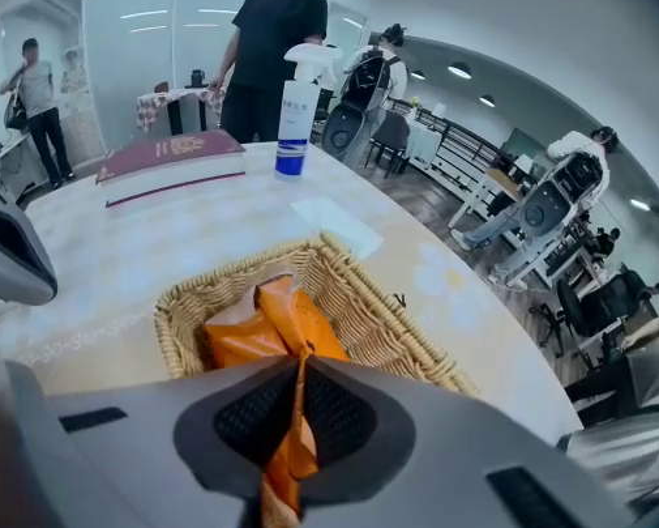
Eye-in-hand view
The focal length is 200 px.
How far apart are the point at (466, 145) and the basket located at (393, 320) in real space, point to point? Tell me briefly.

379.4 centimetres or so.

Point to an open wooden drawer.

I can't spot any open wooden drawer.

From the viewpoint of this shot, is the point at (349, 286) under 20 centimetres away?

yes

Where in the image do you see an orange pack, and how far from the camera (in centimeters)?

(259, 330), 12.1 centimetres

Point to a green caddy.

I can't answer that: there isn't a green caddy in the photo.

